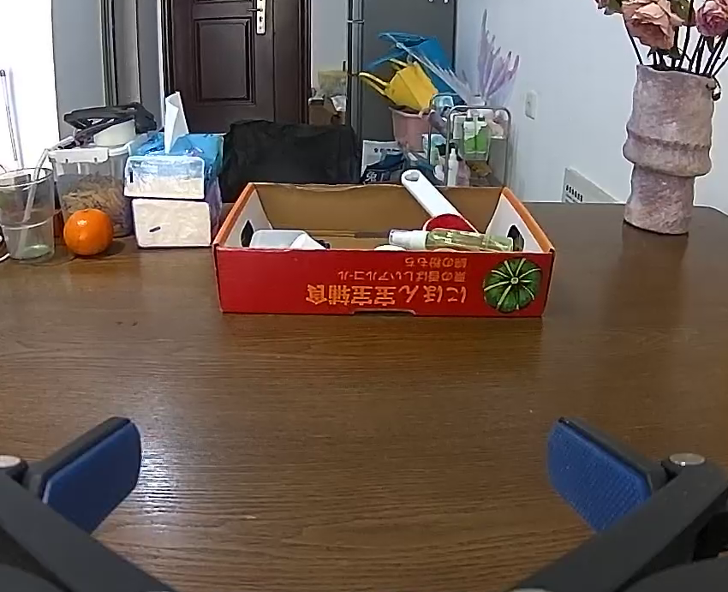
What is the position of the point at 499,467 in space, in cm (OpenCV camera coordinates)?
(9.4, 11.9, 42.7)

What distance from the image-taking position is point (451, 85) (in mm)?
2658

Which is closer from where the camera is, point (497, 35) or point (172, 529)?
point (172, 529)

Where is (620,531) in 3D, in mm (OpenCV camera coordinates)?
(33, 31, 75)

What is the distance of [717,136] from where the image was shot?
108.6cm

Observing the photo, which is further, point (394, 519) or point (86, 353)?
point (86, 353)

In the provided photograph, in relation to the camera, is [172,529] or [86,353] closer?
[172,529]

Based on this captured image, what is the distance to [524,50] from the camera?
2178 millimetres

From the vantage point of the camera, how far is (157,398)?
0.489 meters

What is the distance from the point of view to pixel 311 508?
388 mm

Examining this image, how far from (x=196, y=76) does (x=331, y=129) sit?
3.246m

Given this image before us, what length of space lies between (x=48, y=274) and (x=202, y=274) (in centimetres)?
19.4

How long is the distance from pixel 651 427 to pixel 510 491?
14.3 centimetres

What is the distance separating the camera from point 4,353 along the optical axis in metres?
0.535

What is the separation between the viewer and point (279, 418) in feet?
1.559

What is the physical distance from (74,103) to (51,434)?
3040 mm

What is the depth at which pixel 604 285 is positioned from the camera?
703 millimetres

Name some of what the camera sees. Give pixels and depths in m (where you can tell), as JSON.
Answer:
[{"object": "brown wooden tabletop", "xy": [350, 379], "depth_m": 0.526}, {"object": "white container", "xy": [277, 240], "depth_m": 0.656}, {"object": "green spray bottle", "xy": [449, 240], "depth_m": 0.652}, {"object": "red cardboard box", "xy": [384, 285], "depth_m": 0.612}, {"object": "glass", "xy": [22, 214]}]
